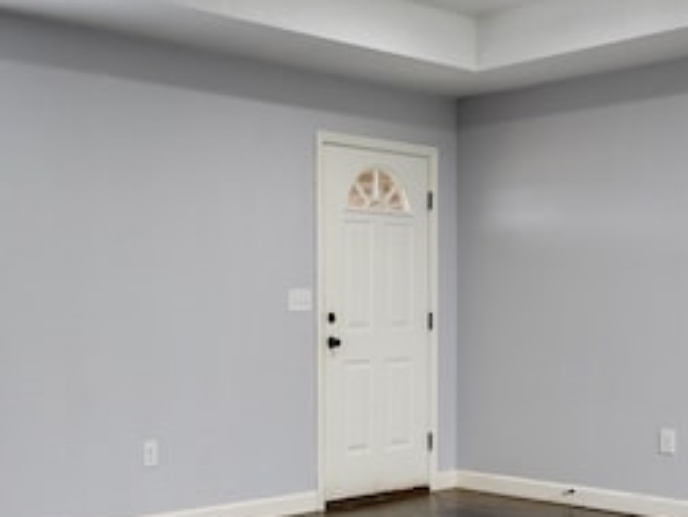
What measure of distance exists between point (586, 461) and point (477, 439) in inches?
28.6

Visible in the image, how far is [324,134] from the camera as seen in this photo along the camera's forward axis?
226 inches

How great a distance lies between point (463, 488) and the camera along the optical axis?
6.42 metres

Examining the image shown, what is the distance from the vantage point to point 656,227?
227 inches

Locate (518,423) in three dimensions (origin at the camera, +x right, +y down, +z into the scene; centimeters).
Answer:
(105, 103, 625)

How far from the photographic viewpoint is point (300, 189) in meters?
5.60

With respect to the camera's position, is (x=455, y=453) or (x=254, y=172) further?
(x=455, y=453)

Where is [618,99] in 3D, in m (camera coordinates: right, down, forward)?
(1.53, -0.90, 5.96)

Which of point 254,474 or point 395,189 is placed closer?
point 254,474

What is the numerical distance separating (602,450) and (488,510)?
0.75m

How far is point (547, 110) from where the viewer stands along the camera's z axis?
6255 millimetres

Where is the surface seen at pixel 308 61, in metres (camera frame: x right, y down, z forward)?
(-0.21, -1.08, 5.44)

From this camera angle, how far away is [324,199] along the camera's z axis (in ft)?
18.8

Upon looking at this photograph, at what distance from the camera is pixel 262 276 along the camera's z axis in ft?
17.6

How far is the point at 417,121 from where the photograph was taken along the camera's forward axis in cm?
637

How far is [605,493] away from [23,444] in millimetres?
3380

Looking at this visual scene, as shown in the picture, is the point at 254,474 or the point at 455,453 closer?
the point at 254,474

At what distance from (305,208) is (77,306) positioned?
161 centimetres

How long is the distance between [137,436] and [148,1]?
209 centimetres

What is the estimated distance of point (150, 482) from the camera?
4.76 metres

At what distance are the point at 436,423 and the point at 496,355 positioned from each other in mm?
573
